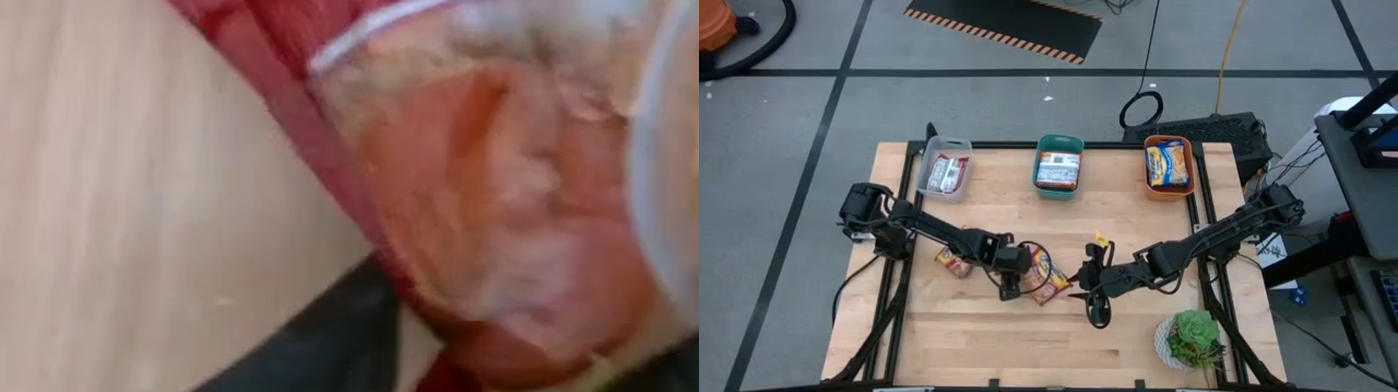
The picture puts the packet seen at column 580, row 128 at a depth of 0.059 m.
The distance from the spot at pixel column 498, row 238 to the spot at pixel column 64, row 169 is 0.077 m.
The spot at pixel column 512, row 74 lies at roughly 0.061 m from the camera.
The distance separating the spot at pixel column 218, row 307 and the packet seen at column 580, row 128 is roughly 0.070 m.
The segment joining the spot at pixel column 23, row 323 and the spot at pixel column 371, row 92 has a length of 0.076 m.
